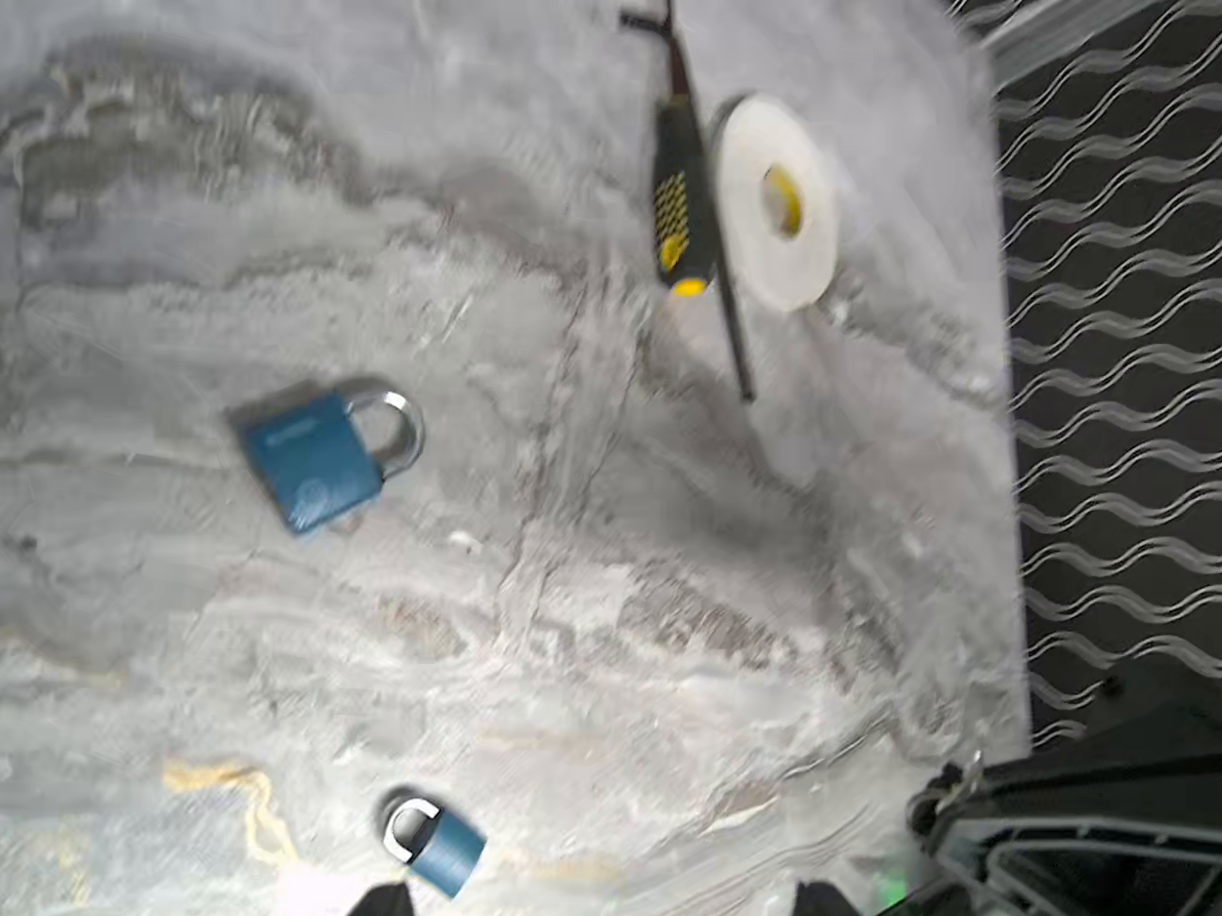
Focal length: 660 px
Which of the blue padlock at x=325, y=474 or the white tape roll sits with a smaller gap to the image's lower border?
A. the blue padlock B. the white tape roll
A

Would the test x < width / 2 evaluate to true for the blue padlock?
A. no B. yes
B

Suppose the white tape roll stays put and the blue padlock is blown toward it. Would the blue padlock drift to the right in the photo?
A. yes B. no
A

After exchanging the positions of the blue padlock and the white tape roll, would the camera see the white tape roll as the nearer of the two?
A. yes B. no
A

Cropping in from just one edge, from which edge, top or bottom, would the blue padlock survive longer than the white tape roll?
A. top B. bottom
A

